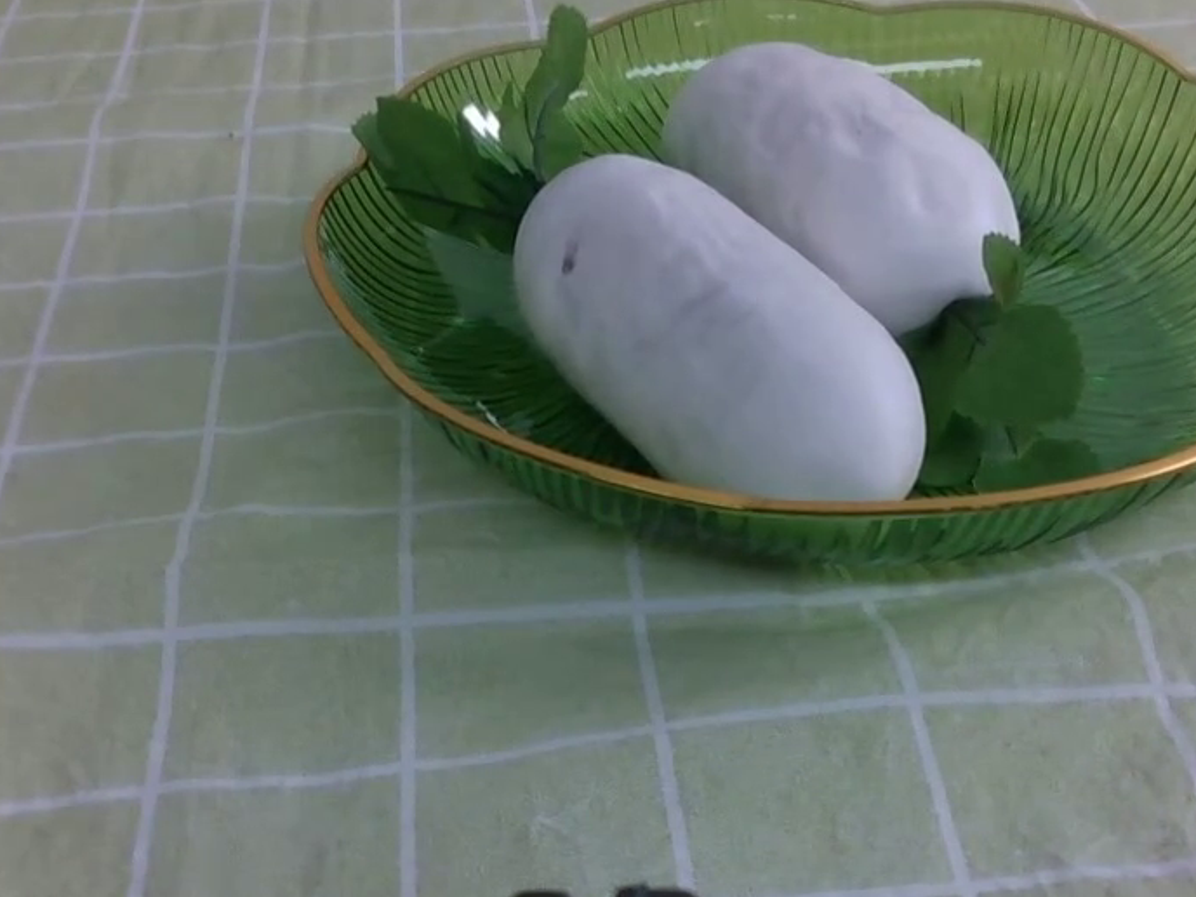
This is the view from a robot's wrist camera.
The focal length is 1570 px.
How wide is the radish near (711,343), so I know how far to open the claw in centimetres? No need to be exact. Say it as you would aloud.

five centimetres

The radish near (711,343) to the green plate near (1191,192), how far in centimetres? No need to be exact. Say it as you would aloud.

seventeen centimetres

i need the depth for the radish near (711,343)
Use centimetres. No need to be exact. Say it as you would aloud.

thirty-two centimetres

